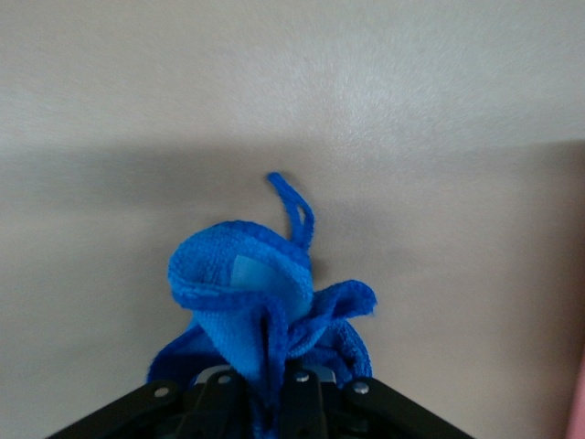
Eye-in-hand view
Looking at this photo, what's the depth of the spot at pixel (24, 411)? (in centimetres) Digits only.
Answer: 18.4
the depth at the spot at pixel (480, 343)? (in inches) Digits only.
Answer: 7.3
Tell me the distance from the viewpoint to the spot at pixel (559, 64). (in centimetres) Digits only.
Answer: 15.3
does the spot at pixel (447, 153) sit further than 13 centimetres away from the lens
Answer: Yes.
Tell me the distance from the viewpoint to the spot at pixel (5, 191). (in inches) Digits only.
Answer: 6.2
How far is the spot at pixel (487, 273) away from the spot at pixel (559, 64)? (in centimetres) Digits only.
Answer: 9.9
